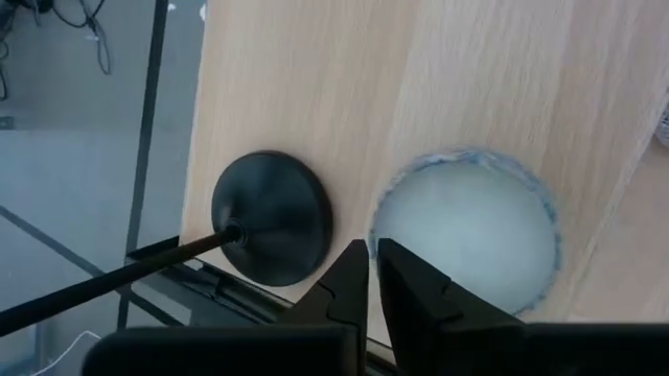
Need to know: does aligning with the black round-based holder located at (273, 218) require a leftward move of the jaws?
Yes
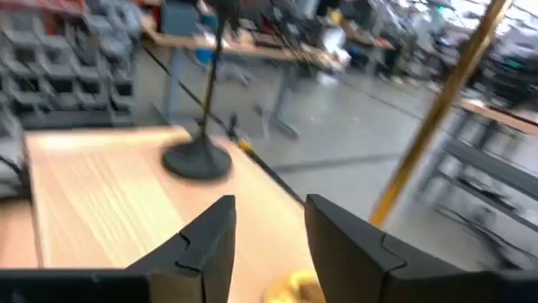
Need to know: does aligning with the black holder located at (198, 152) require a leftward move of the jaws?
Yes
